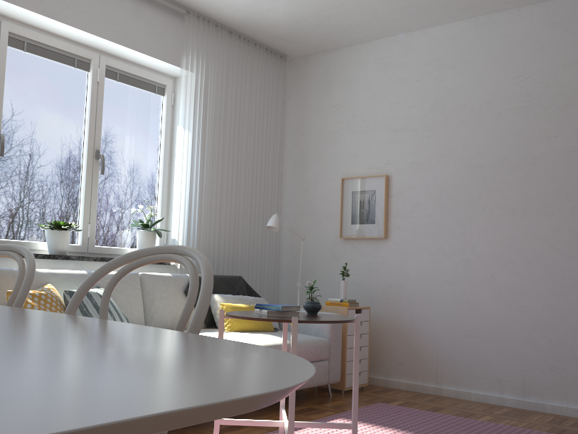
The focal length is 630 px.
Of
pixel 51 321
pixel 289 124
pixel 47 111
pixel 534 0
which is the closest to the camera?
pixel 51 321

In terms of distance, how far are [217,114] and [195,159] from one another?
0.48 m

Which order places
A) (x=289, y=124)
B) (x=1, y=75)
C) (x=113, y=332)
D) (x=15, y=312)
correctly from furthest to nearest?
(x=289, y=124) > (x=1, y=75) > (x=15, y=312) > (x=113, y=332)

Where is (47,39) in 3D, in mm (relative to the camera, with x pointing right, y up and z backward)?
(-1639, 1203, -4227)

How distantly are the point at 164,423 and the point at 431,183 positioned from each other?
4.78 metres

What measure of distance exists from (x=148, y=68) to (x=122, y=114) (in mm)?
454

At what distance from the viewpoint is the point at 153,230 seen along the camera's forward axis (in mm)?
4622

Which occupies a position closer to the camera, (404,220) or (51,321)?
(51,321)

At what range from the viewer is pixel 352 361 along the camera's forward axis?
476 cm

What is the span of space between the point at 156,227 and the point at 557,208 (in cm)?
297

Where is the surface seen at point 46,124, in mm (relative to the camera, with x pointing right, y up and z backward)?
(-1655, 629, -4248)

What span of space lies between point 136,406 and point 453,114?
15.9 feet

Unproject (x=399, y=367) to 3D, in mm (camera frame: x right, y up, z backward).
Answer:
(877, -1199, -5052)

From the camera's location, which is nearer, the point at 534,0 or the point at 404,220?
the point at 534,0

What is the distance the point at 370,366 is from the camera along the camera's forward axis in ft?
17.1

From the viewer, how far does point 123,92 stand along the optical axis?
4783 millimetres

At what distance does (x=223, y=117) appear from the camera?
518cm

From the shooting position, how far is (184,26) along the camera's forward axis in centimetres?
487

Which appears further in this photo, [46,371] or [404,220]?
[404,220]

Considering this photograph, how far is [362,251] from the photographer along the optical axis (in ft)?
17.6

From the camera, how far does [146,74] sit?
4.92m

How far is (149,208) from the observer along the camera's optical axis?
4.73 meters

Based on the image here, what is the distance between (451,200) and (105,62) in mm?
2817
